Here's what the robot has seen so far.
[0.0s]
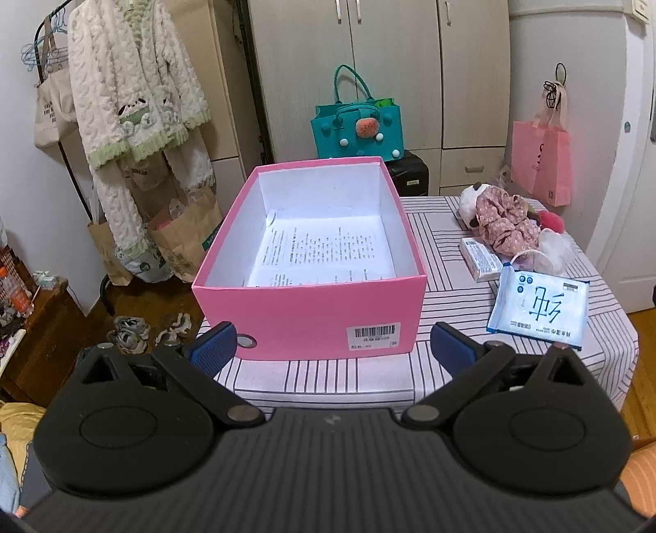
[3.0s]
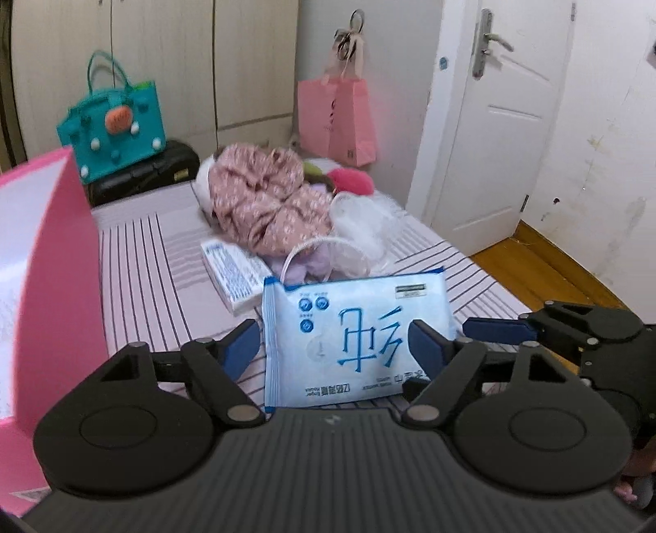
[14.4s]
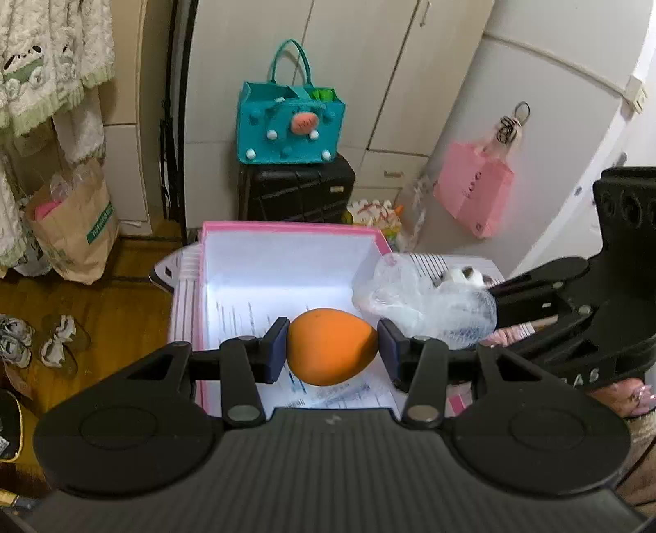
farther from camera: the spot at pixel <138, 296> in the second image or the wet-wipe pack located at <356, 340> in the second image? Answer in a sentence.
For the spot at pixel <138, 296> in the second image versus the wet-wipe pack located at <356, 340> in the second image, the deeper object is the spot at pixel <138, 296> in the second image.

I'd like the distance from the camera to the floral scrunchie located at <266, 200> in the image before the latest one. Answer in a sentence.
The distance between the lens and the floral scrunchie located at <266, 200> in the image before the latest one is 220 mm.

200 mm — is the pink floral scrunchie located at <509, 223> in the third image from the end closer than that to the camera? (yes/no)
No.

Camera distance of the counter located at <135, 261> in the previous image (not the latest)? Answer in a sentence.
The distance from the camera to the counter located at <135, 261> in the previous image (not the latest) is 247 mm.

